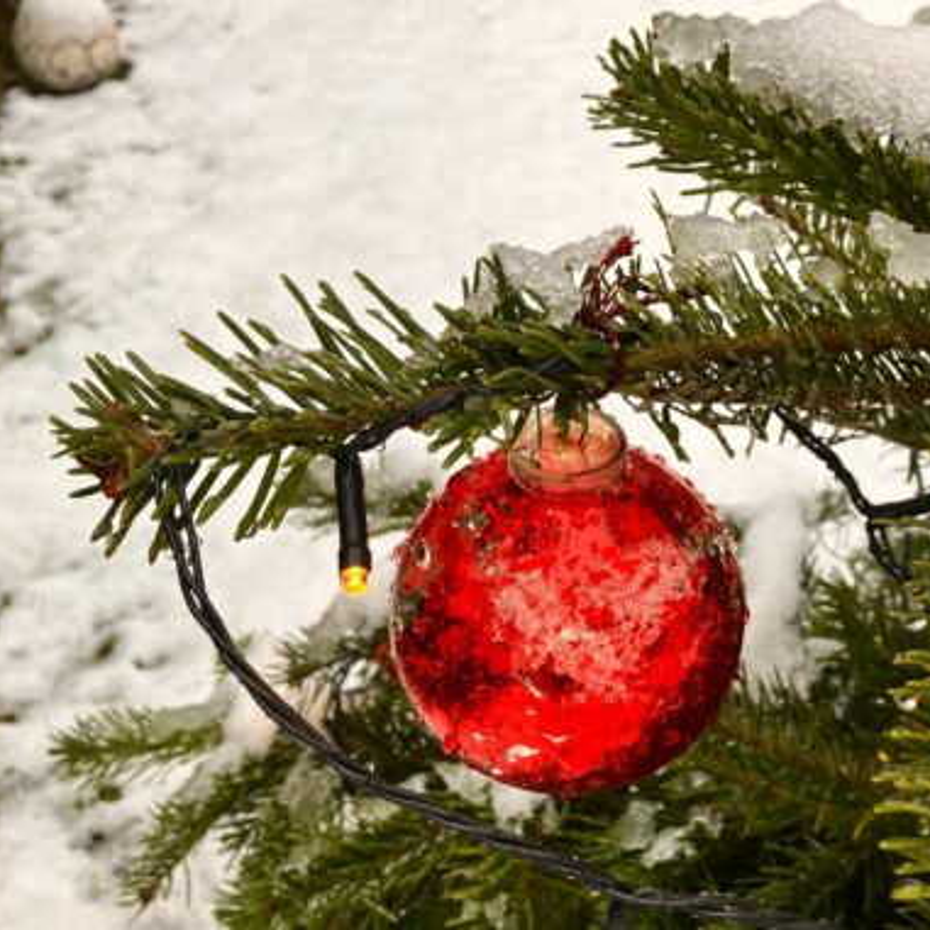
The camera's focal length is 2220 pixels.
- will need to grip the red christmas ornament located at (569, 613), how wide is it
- 6cm
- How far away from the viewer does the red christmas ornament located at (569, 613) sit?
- 39cm
